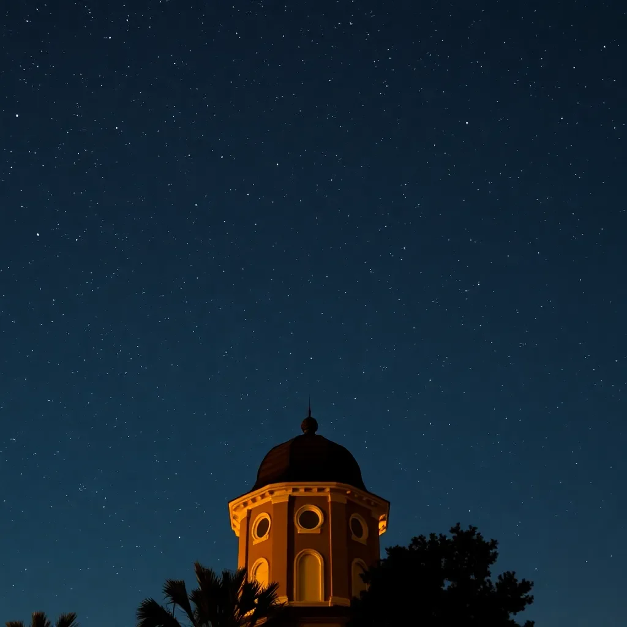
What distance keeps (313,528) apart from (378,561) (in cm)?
360

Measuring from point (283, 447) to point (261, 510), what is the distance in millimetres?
2775

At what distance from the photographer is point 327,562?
27.8m

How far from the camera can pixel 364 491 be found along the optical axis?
2975 centimetres

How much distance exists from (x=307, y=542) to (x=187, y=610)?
27.0 feet

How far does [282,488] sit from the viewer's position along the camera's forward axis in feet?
95.2

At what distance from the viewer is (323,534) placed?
92.9ft

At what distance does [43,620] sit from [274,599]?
5.95 m

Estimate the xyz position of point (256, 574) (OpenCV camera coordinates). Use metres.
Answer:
(-1.91, 8.81, 28.42)

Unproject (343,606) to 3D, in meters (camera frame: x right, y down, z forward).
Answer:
(0.97, 9.38, 26.92)

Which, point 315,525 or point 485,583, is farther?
point 315,525

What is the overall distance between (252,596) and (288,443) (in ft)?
35.3

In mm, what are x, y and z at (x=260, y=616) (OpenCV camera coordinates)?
(-1320, 7561, 20953)

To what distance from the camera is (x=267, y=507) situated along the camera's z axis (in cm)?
2922

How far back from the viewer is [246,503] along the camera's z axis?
29828mm

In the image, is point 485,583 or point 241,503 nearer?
point 485,583

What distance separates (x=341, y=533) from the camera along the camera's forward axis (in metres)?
28.4

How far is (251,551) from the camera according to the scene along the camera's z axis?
29.0 metres

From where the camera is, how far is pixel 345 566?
27891 millimetres

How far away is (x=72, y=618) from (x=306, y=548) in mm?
8729

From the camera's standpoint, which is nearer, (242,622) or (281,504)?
(242,622)
